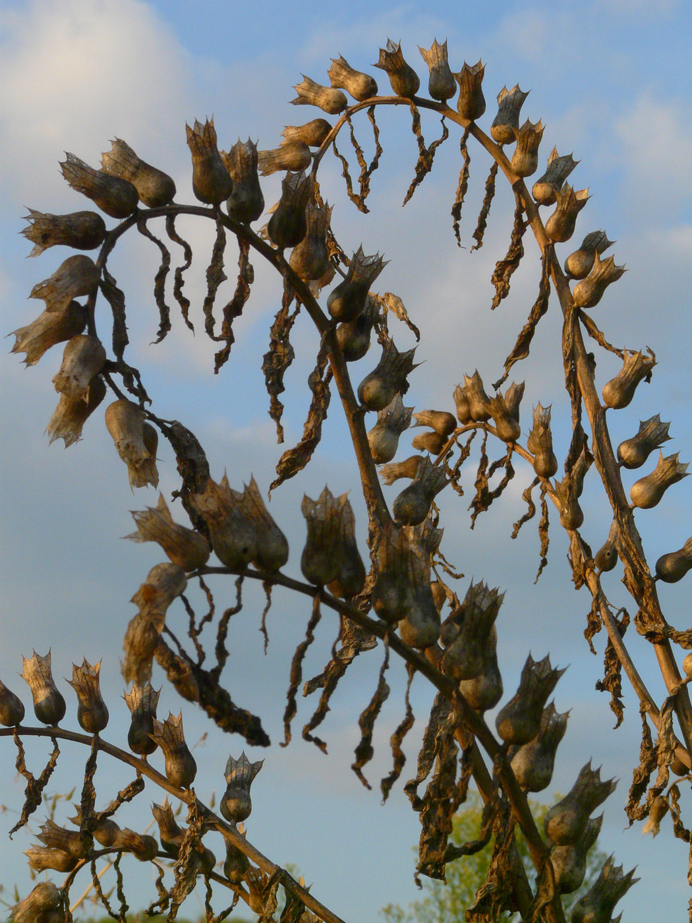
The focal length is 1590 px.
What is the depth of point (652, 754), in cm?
48.2
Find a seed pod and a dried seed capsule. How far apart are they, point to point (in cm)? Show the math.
Seed pod: pixel (470, 632), depth ≈ 38.6 cm
Dried seed capsule: pixel (540, 752), depth ≈ 41.5 cm
Difference across the image ≈ 4.0 cm
Depth difference = 41.5 - 38.6 = 2.9 cm
Straight-line distance = √(difference across the image² + depth difference²) = √(4.0² + 2.9²) = 4.9 cm
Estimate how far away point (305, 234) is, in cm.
43.9
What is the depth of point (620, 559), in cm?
52.4
